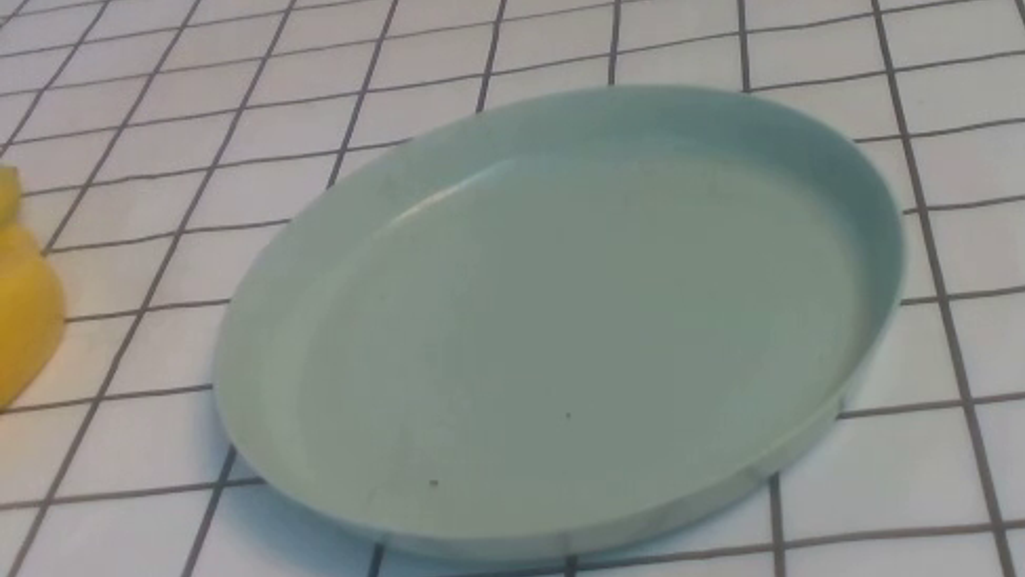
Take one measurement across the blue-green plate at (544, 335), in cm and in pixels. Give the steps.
Physical span ≈ 19.5 cm
Opposite edges: (219, 407), (901, 246)
Apparent span = sqrt((901 - 219)^2 + (407 - 246)^2) = 701 px
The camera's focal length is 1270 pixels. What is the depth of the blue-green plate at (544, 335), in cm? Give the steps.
Depth = focal length * physical span / apparent span = 1270 * 19.5 / 701 = 35.3 cm
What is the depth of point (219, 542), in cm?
34.3
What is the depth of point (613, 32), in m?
0.535
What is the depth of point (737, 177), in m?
0.419
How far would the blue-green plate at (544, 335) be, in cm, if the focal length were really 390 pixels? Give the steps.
Depth = focal length * physical span / apparent span = 390 * 19.5 / 701 = 10.8 cm
